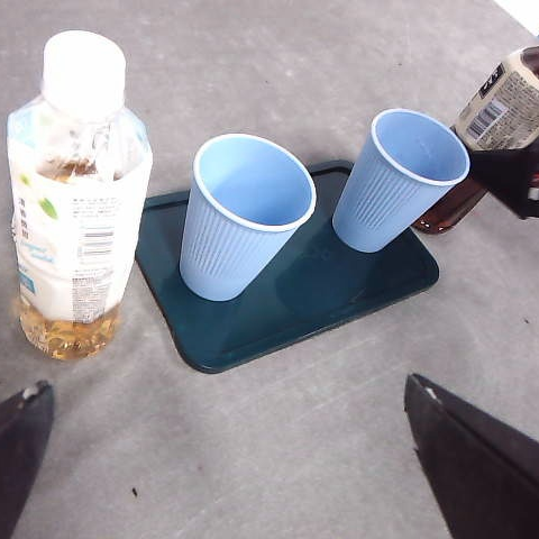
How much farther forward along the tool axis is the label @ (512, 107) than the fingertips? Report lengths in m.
0.313 meters
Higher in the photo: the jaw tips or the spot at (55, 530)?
the jaw tips
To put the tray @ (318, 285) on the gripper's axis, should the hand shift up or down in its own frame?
down
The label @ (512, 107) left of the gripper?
no
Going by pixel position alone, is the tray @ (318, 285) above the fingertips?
yes
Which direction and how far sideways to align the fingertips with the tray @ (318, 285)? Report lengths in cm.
7.2 centimeters to the right
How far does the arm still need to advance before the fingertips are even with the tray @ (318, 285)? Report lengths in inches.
11.3 inches
